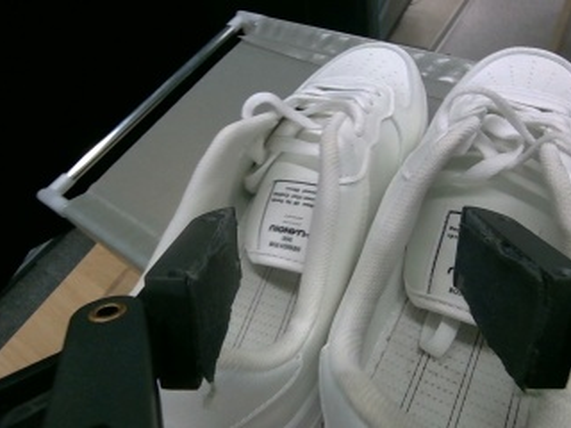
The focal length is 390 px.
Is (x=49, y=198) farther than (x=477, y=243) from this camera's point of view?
Yes

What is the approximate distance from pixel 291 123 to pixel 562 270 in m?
0.155

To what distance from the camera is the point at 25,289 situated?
1.351 metres

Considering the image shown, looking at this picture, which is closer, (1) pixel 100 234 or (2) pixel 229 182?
(2) pixel 229 182

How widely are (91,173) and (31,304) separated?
3.941 ft

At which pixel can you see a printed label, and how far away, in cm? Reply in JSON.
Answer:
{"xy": [289, 223], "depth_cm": 19.2}

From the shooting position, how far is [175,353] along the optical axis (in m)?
0.071

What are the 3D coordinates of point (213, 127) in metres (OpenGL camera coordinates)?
(-0.063, 0.076, -0.347)

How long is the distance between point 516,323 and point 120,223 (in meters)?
0.285

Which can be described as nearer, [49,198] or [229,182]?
[229,182]

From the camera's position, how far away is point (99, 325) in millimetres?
65

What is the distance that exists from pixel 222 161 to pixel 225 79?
237mm

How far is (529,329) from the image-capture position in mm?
67

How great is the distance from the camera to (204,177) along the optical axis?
0.169 m

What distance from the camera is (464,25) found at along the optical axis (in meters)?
1.275

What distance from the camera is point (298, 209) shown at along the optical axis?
193mm

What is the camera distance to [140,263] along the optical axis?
27.1cm

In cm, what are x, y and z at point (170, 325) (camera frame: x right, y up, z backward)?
(-2.0, -2.0, -7.0)
